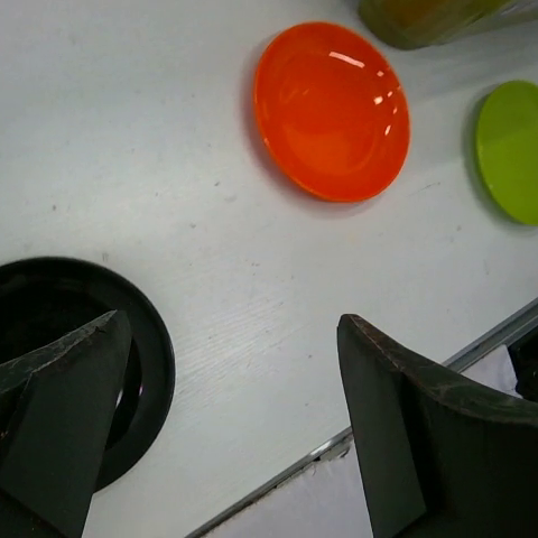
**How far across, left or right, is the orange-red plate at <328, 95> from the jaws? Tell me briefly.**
7.3 cm right or so.

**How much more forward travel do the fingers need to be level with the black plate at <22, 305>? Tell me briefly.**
7.2 cm along the approach axis.

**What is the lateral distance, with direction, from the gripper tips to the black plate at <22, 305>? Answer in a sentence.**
I'd say 13.3 cm left.

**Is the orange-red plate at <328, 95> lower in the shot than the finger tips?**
No.

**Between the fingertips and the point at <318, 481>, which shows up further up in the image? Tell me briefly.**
In the image, the fingertips appear further up.

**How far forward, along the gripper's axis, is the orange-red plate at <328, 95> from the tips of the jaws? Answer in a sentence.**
I'd say 27.1 cm.

